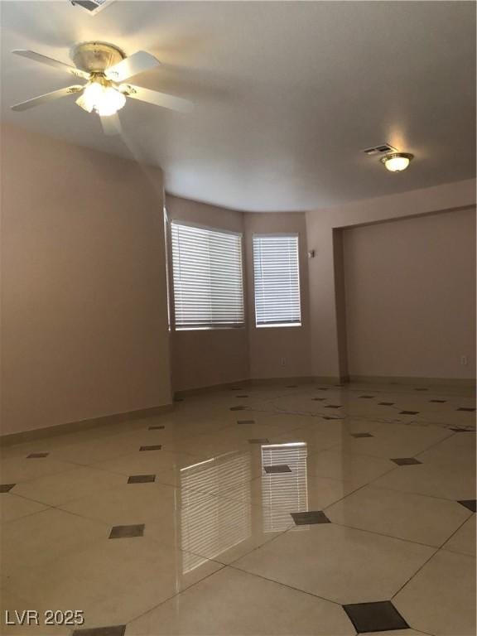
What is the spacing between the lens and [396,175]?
21.6ft

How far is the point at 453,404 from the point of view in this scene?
569 cm

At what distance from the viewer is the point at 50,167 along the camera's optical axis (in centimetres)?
484

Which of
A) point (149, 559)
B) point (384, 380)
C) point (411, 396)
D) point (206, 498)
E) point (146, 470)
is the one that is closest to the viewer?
point (149, 559)

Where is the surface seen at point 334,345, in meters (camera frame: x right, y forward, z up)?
(1.53, 8.13, -0.44)

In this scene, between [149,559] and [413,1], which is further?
[413,1]

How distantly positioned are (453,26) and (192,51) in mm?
1705

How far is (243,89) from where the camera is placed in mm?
4012

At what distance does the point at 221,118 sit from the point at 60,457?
3160mm

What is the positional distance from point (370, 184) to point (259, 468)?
477cm

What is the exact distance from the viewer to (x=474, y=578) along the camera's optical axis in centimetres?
184

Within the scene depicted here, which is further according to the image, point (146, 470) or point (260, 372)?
point (260, 372)

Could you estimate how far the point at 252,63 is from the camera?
142 inches

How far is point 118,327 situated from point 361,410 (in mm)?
2760

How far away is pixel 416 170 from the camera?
6379 mm

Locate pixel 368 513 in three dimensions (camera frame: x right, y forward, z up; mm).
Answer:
(640, 2512, -967)

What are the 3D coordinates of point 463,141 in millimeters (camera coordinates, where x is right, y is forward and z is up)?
(2378, 5379, 1870)

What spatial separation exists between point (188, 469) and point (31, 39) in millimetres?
2944

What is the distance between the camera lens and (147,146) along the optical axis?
515 centimetres

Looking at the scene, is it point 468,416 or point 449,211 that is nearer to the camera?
point 468,416

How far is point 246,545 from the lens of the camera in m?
2.21

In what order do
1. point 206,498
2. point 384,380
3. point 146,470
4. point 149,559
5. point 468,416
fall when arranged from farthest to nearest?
point 384,380
point 468,416
point 146,470
point 206,498
point 149,559

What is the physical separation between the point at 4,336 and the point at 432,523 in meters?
3.68
